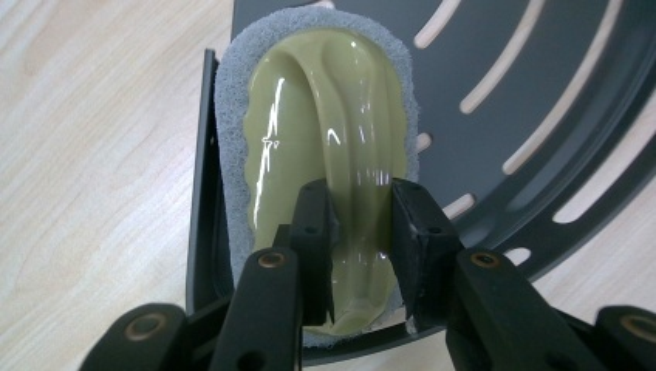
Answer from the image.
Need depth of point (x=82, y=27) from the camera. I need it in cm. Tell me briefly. Estimated at 15.2 cm.
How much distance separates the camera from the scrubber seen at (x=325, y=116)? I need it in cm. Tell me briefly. Its depth is about 9.4 cm.
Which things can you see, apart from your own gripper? a sponge scrubber, a slotted shelf, a wood-grain surface
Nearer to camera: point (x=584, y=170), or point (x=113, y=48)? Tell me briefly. Point (x=113, y=48) is nearer the lens.
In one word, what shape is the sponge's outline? oval
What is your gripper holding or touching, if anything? the green handle of a scrubber
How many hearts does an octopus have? An octopus has three hearts.
